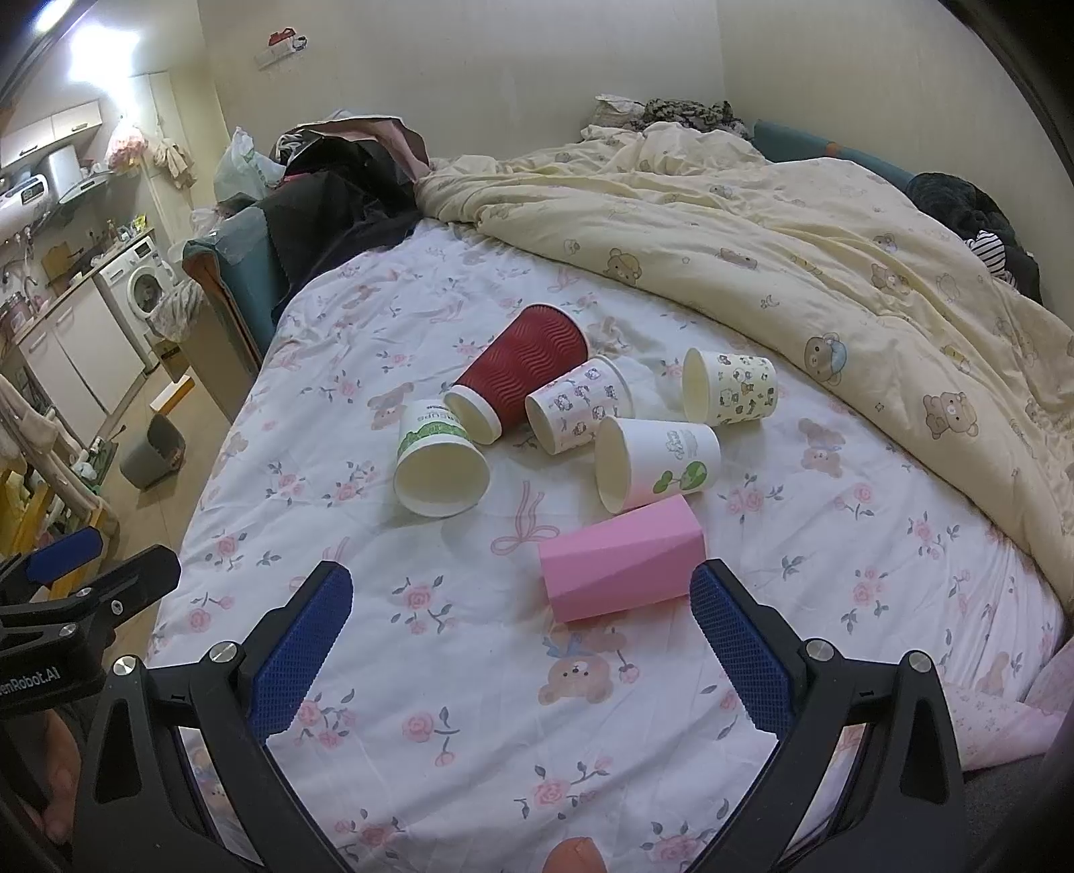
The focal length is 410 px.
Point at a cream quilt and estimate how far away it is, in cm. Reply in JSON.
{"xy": [772, 235], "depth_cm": 47.7}
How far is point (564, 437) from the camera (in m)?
0.321
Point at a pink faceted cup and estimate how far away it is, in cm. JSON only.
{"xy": [621, 562], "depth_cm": 22.4}
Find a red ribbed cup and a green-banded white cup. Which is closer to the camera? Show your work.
Red ribbed cup: at (519, 366), depth ~ 35.6 cm
Green-banded white cup: at (439, 457), depth ~ 29.1 cm
Depths: 29.1 < 35.6
Closer: green-banded white cup
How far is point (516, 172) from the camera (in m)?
1.007
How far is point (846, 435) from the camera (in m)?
0.300
